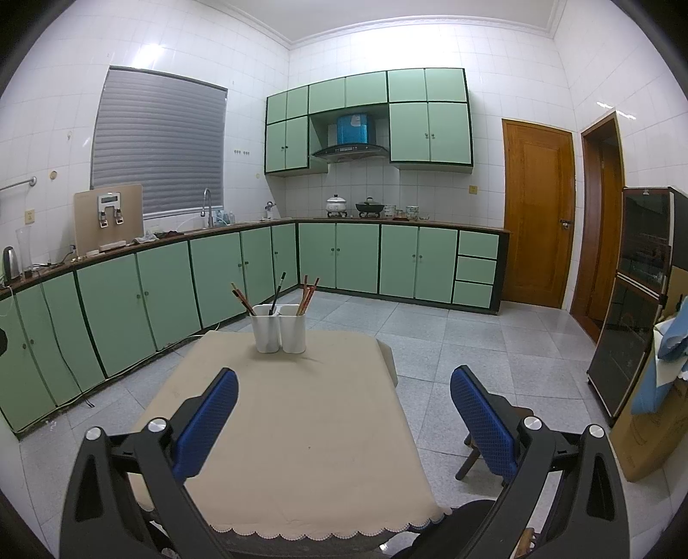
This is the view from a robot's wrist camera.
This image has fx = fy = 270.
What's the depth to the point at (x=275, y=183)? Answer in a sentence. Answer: That's 10.2 feet.
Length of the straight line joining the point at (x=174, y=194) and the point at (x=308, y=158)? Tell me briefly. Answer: About 4.8 feet apart.
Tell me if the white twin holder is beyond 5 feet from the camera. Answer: No.
